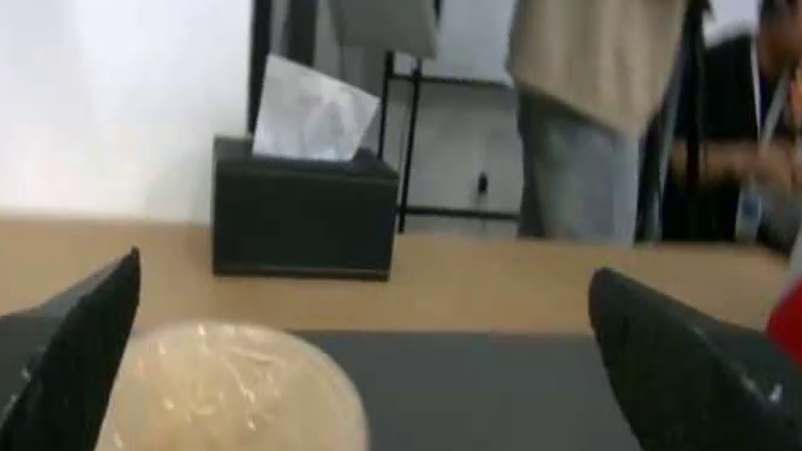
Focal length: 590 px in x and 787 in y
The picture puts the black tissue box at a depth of 626 millimeters.
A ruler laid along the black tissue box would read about 198 millimeters.
